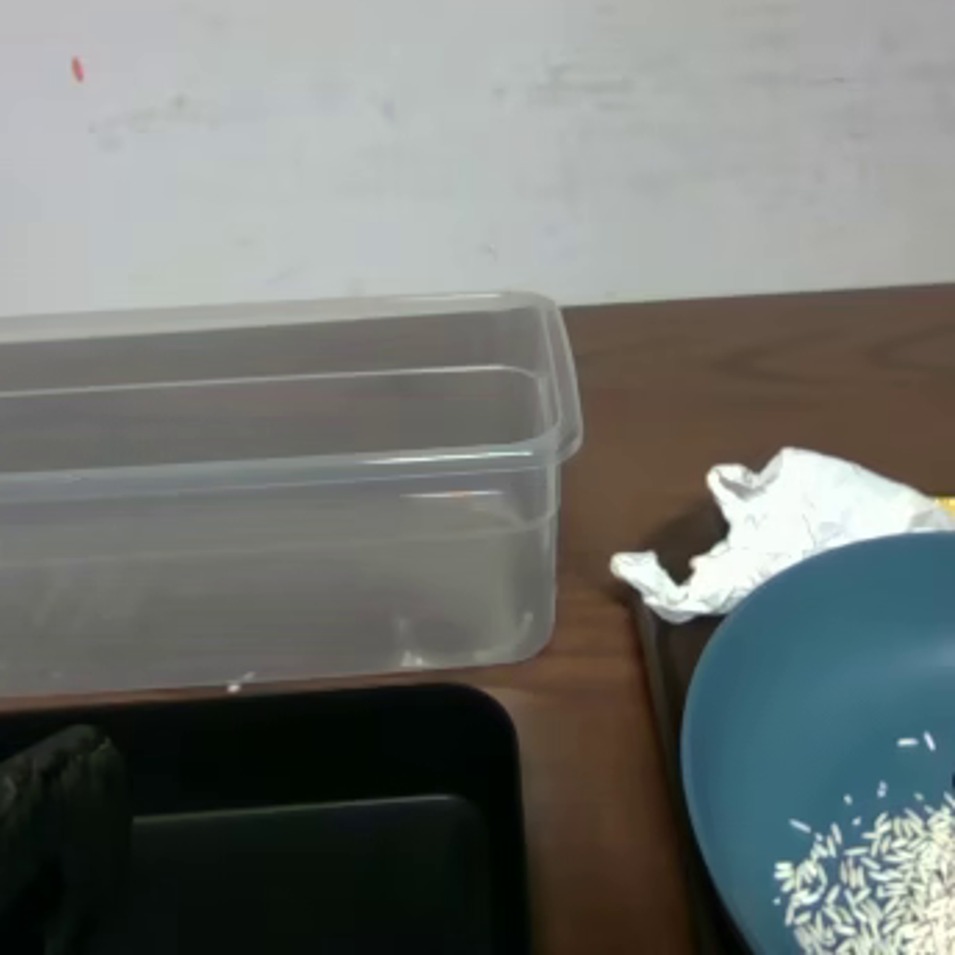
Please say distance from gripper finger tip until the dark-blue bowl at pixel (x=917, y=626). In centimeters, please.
The distance separating the dark-blue bowl at pixel (x=917, y=626) from the fingertips is 25.3 centimeters.
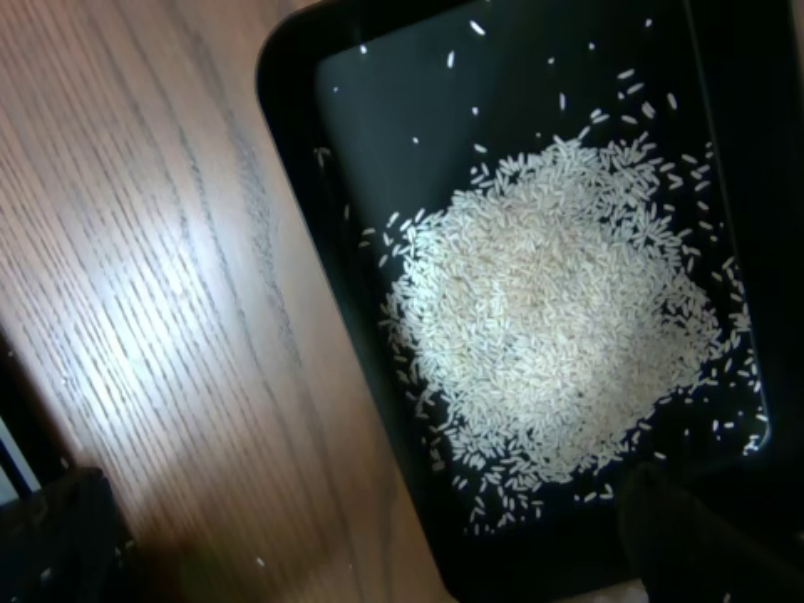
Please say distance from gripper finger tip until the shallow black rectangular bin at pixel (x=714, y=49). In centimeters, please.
The distance separating the shallow black rectangular bin at pixel (x=714, y=49) from the fingertips is 23.6 centimeters.
